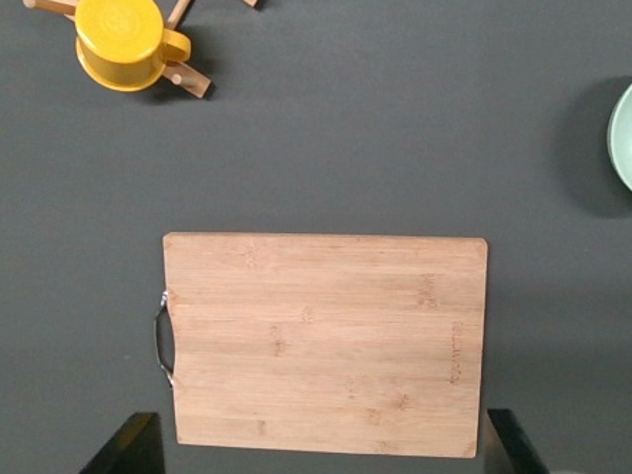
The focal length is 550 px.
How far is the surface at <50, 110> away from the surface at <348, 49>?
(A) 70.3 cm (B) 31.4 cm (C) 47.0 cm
B
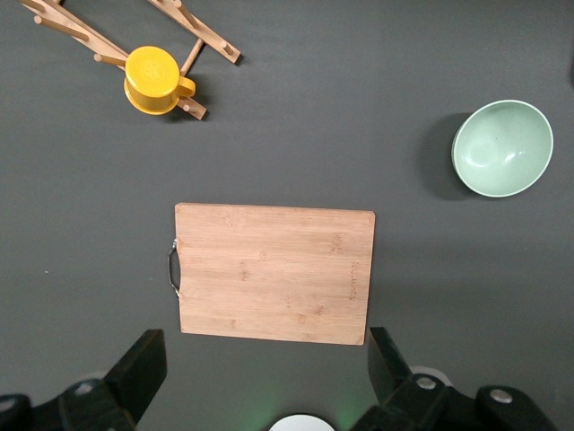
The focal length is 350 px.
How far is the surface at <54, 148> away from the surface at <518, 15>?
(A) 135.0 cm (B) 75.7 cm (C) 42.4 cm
B
